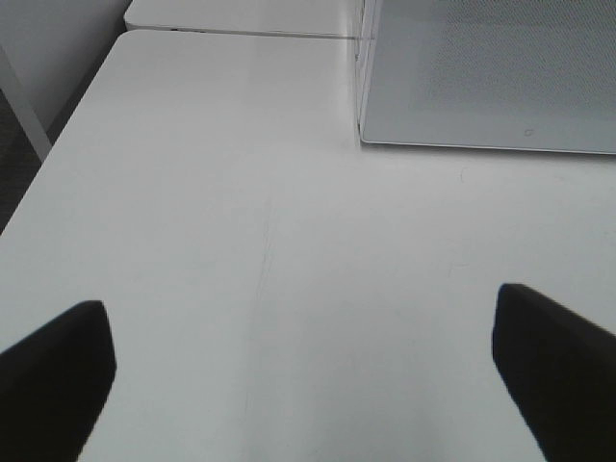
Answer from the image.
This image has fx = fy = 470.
### Order the spot at 278,392 and the spot at 71,188 by distance to the camera: which is closest?
Pretty sure it's the spot at 278,392.

### Depth of the microwave at 491,78 from the viewer in cm?
46 cm, roughly.

### How far is the spot at 552,183 from me, looking through this camera in cm?
It's roughly 50 cm from the lens.

### From the camera's point of view, is the spot at 448,292 or the spot at 590,345 farther away?
The spot at 448,292.

### So how far away from us is the spot at 221,121 in this picture in cm?
Depth: 57 cm.

### Give me the depth of the spot at 498,446. In cm, please.
It's 33 cm away.

